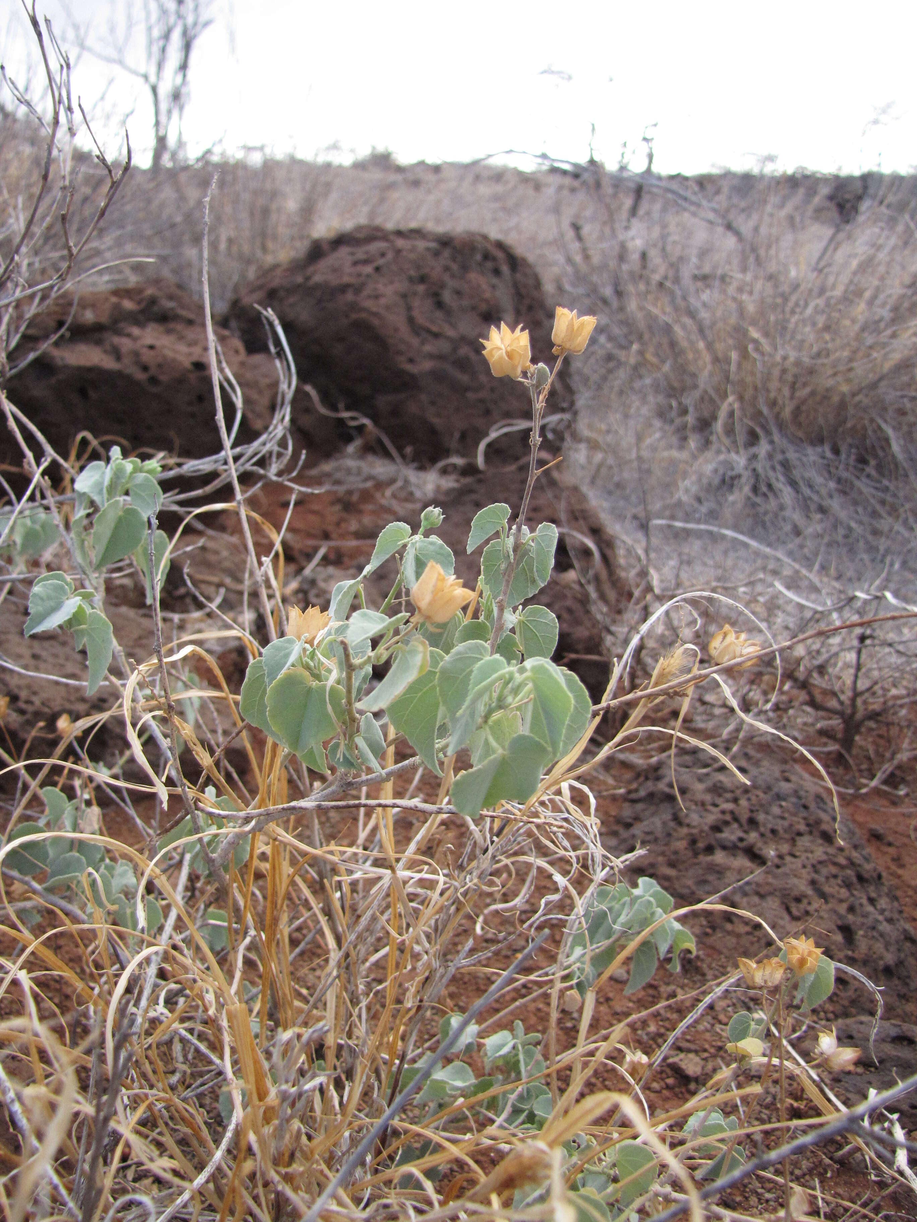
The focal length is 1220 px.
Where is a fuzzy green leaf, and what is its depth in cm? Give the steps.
Location: (420, 713)
Endpoints: (427, 766), (432, 649)
Apparent size = √((432 − 427)² + (766 − 649)²) = 117 px
True size ≈ 6.3 cm
Distance = focal length × true size ÷ apparent size = 1220 × 6.3 ÷ 117 = 65.7 cm
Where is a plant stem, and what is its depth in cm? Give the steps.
Location: (527, 496)
Endpoints: (493, 653), (561, 352)
Apparent size = √((561 − 493)² + (653 − 352)²) = 309 px
True size ≈ 17.1 cm
Distance = focal length × true size ÷ apparent size = 1220 × 17.1 ÷ 309 = 67.5 cm
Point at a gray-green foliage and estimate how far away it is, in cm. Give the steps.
Location: (430, 671)
Endpoints: (242, 695), (575, 676)
Apparent size = √((575 − 242)² + (695 − 676)²) = 334 px
True size ≈ 17.8 cm
Distance = focal length × true size ÷ apparent size = 1220 × 17.8 ÷ 334 = 65.0 cm
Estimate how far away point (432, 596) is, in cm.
60.2
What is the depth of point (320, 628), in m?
0.684
